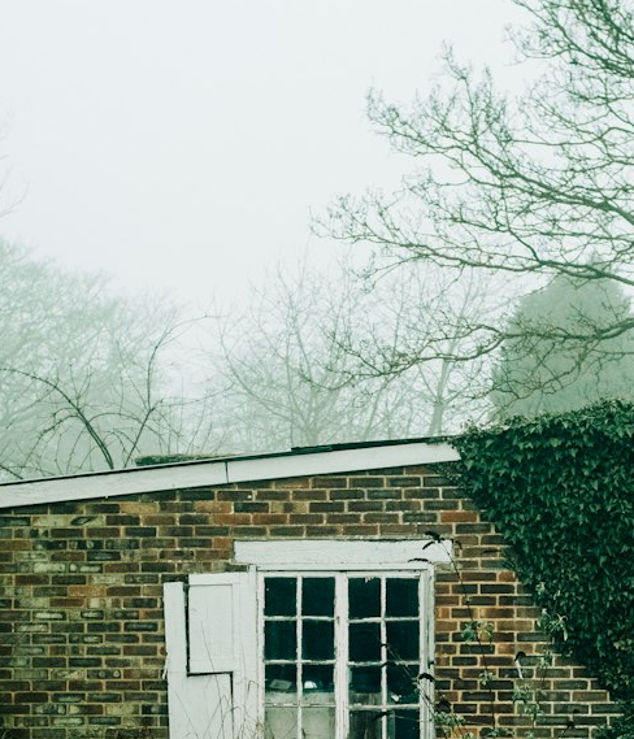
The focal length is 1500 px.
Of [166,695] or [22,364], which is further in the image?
[22,364]

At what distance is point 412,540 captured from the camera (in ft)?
39.1

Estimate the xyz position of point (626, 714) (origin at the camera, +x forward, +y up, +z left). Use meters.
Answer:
(11.59, -2.71, -2.44)

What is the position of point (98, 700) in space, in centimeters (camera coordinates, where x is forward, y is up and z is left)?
(1182, -263, 174)

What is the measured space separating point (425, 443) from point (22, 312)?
118 ft

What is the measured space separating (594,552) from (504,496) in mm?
841

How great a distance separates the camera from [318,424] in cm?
4124

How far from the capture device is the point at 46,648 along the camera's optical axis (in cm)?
1192

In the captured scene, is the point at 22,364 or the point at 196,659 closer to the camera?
the point at 196,659

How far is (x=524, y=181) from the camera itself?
20920mm

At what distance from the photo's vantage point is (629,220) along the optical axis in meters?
21.0

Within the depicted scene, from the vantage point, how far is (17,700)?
39.0ft

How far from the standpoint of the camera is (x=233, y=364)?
44029mm

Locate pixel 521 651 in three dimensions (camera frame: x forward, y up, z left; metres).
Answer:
(11.72, -2.23, -1.62)

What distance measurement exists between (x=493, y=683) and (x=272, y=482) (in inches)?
93.5

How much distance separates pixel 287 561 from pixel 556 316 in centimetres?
3124

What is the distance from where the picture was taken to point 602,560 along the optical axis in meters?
11.8

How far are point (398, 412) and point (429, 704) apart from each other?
98.0ft

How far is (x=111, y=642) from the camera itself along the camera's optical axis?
11.9 metres

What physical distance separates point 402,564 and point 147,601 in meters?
2.05

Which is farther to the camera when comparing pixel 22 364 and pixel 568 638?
pixel 22 364
